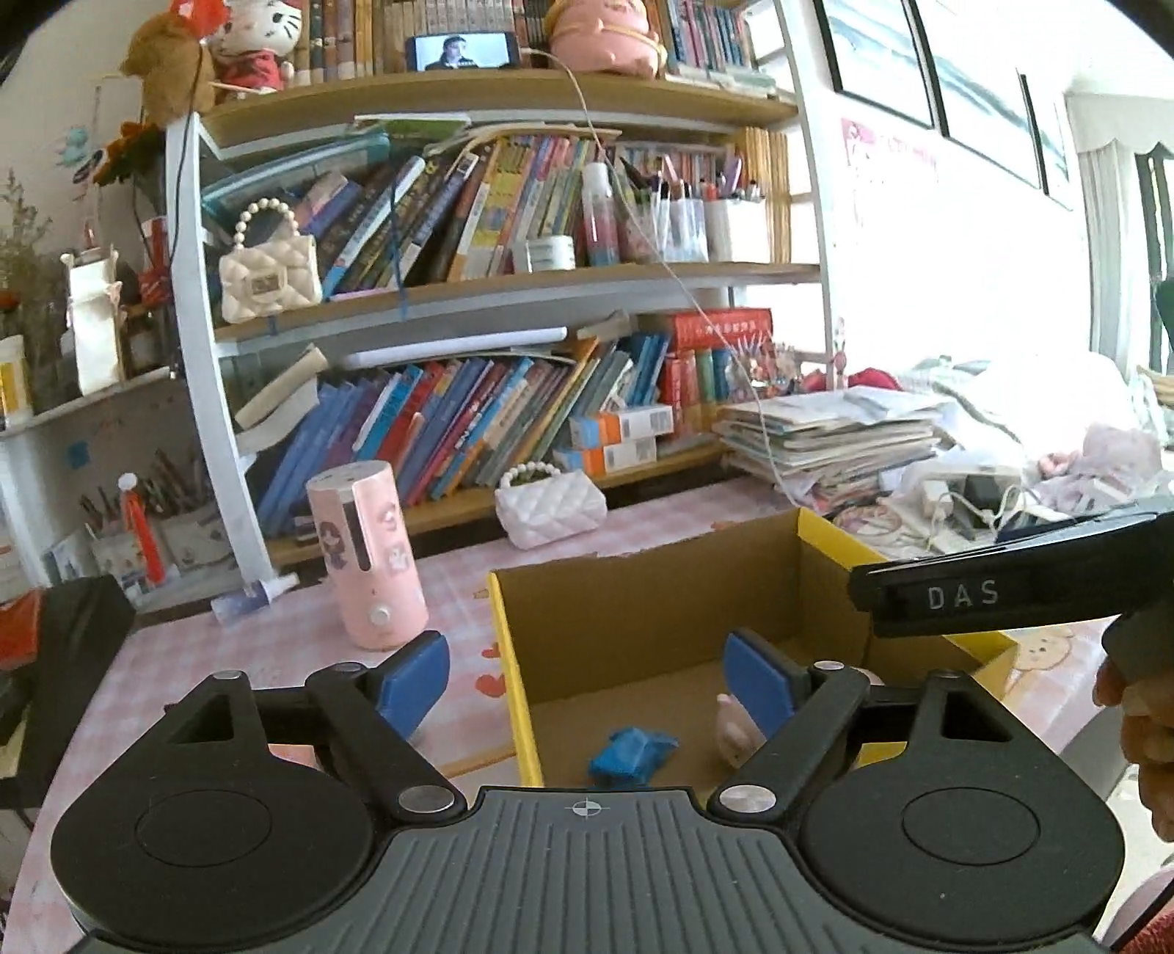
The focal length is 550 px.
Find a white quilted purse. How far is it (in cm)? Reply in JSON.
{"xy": [551, 507], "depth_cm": 66.2}
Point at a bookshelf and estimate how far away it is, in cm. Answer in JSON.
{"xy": [478, 294], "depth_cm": 66.9}
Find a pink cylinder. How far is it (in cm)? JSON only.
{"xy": [367, 558], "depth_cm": 44.9}
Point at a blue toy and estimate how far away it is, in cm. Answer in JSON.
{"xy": [632, 753], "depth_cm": 30.8}
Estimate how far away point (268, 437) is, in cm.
59.8
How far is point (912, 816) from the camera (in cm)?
5.0
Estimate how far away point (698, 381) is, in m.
0.89
